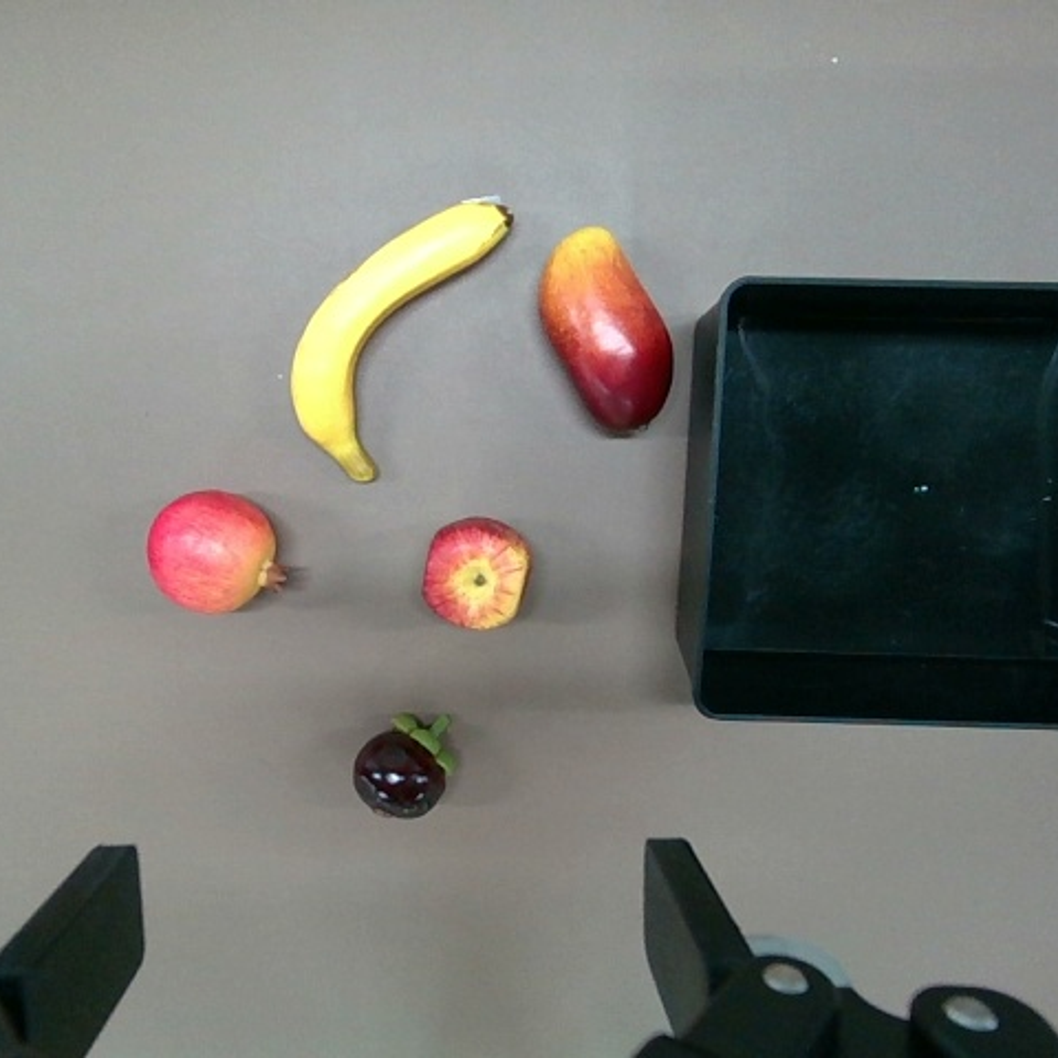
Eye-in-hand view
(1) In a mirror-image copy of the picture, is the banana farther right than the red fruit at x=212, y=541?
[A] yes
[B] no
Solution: B
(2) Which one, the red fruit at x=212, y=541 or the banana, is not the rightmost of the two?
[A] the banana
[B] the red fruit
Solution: B
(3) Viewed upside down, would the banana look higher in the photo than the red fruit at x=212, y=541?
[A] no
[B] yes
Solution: A
